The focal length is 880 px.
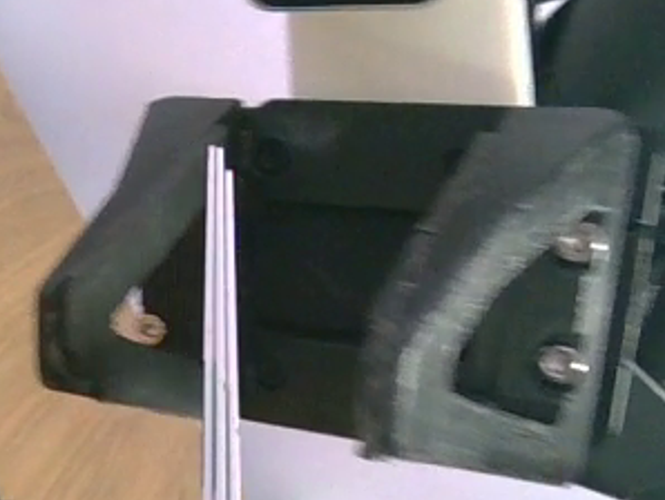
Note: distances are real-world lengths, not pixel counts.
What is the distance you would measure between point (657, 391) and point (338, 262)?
11.9 centimetres

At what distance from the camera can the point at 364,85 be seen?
7.41 inches

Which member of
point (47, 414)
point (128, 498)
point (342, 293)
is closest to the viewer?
point (342, 293)

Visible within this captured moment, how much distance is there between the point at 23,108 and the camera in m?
0.609

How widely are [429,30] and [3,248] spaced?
0.384 m

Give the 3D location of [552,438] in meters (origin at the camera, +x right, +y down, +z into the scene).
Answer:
(0.037, 0.032, 0.151)

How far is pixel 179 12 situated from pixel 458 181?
53.4 cm

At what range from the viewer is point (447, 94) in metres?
0.184

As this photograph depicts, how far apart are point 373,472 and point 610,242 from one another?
1.984ft

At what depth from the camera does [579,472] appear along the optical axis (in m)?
0.161

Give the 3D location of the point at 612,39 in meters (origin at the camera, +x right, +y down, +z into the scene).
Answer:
(0.069, -0.051, 0.236)

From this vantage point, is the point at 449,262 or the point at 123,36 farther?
the point at 123,36

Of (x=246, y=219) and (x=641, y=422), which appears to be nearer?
(x=246, y=219)

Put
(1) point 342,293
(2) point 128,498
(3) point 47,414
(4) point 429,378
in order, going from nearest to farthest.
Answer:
(4) point 429,378, (1) point 342,293, (3) point 47,414, (2) point 128,498

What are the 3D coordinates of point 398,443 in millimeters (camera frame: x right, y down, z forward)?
(8, 22, 102)

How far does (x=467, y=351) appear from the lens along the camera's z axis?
15.9cm

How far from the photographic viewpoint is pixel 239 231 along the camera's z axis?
0.608 feet

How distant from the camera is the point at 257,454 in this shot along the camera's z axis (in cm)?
72.4

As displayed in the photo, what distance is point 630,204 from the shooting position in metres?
0.172

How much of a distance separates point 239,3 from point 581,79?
1.413 feet

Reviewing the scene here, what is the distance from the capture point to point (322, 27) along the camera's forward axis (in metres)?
0.189

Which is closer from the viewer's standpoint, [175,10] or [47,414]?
[47,414]

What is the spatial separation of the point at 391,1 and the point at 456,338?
8.3 cm
